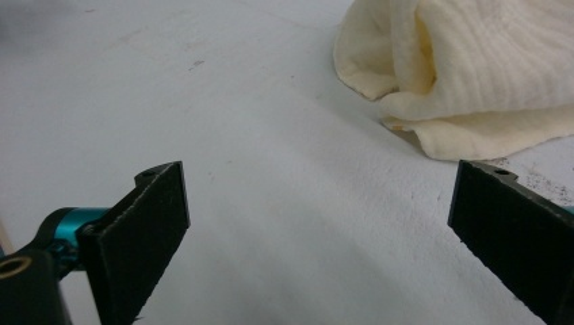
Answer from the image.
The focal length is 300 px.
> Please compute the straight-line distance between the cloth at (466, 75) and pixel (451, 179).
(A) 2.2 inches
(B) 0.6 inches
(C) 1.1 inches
(A)
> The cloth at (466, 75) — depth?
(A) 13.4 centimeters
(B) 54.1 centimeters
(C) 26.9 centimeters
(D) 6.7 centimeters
(A)
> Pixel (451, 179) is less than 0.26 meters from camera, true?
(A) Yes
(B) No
(A)
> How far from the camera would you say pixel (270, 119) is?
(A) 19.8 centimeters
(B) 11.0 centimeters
(A)
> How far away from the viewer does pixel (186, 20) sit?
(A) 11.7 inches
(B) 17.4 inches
(A)
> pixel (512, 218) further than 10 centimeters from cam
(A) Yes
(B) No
(B)
